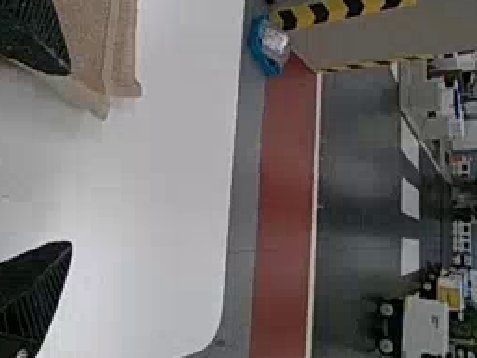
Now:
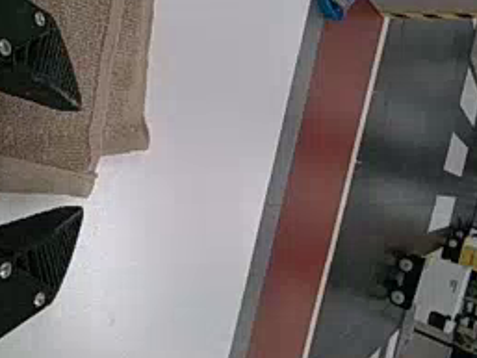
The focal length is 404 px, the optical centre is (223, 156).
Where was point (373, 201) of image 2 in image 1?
[342, 249]
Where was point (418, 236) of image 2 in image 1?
[393, 282]
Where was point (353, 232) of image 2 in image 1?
[329, 280]
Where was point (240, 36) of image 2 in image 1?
[199, 0]
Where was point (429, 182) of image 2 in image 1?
[391, 227]
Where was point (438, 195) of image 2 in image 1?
[403, 238]
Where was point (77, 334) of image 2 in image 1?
[105, 194]
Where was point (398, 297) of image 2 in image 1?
[386, 346]
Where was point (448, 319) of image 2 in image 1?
out of view
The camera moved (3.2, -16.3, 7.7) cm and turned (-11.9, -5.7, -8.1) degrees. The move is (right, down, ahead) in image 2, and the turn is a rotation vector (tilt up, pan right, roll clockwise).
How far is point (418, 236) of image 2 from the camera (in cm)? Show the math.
In image 1: (393, 282)
Lens distortion: small
Without the rotation = (393, 282) rotated by (11.9, 5.7, 8.1) degrees = (419, 223)
Disparity in y = 223 − 236 = -13 px
Pixels from centre = 223 − 156 = 67 px
Depth = (focal length × move down − pixels from centre × move ahead) / disparity = (404 × (-16.3) − 67 × 7.7) / (-13) = (-6585.2 − 515.9) / (-13) = -7101.1 / (-13) = 546.2 cm
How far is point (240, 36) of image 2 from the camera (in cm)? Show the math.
In image 1: (199, 0)
Lens distortion: small
Without the rotation = (199, 0) rotated by (11.9, 5.7, 8.1) degrees = (270, -106)
Disparity in y = -106 − 36 = -142 px
Pixels from centre = -106 − 156 = -262 px
Depth = (focal length × move down − pixels from centre × move ahead) / disparity = (404 × (-16.3) − (-262) × 7.7) / (-142) = (-6585.2 − (-2017.4)) / (-142) = -4567.8 / (-142) = 32.2 cm
